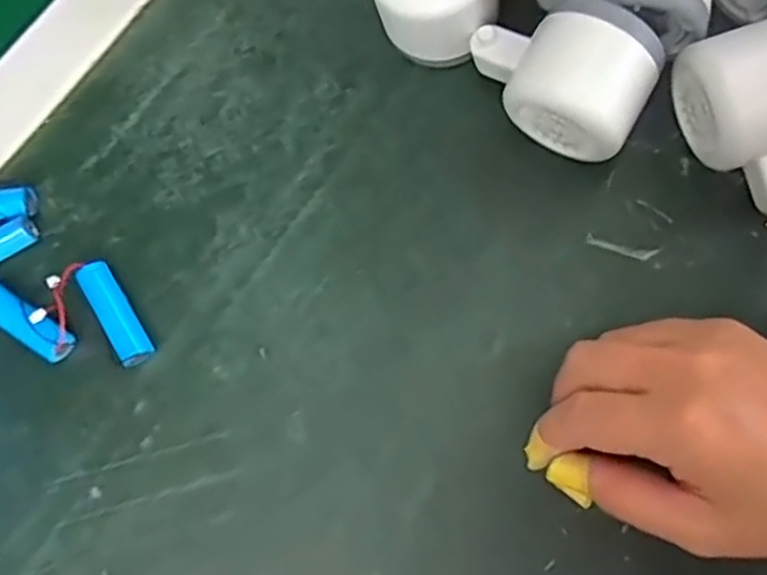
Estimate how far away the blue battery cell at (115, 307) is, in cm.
33.4
